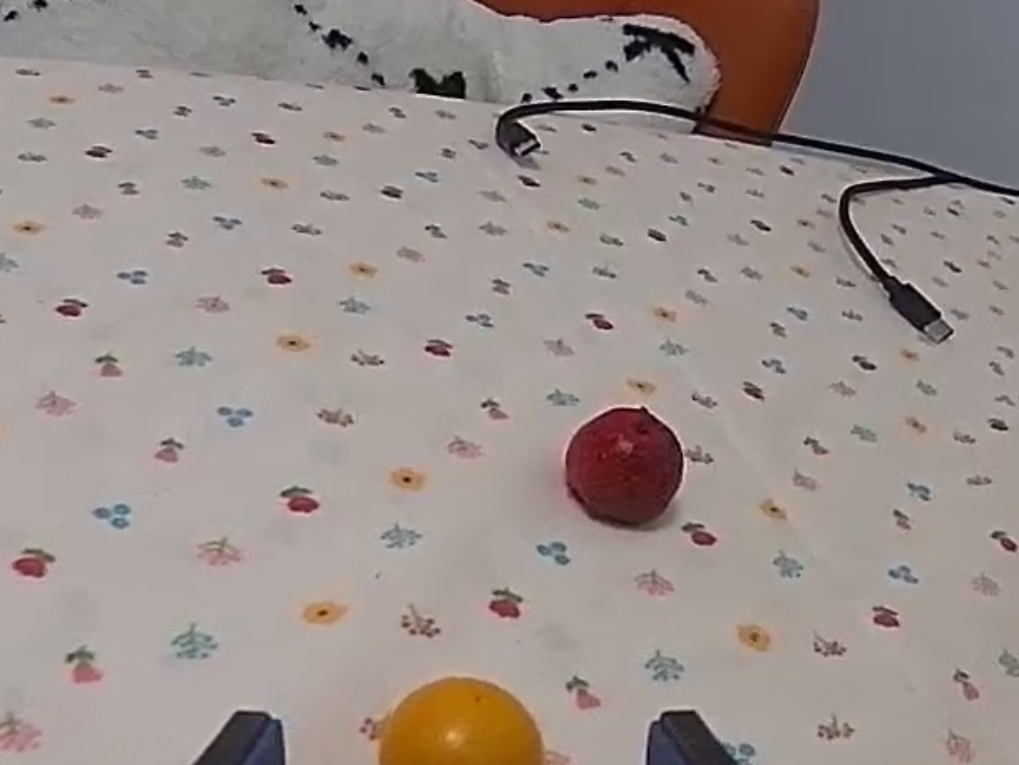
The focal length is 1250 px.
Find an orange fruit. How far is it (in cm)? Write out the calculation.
Position in the image: (460, 750)
Edges: (378, 759), (542, 759)
Apparent size = 542 - 378 = 164 px
Actual size: about 2.5 cm
Distance from the camera = focal length * actual size / apparent size = 1250 * 2.5 / 164 = 19.1 cm
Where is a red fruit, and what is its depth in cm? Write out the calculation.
Position in the image: (628, 464)
Edges: (564, 466), (683, 466)
Apparent size = 683 - 564 = 119 px
Actual size: about 2.6 cm
Distance from the camera = focal length * actual size / apparent size = 1250 * 2.6 / 119 = 27.3 cm
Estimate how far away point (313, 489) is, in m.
0.251
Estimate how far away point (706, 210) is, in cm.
43.4
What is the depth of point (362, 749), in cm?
20.1
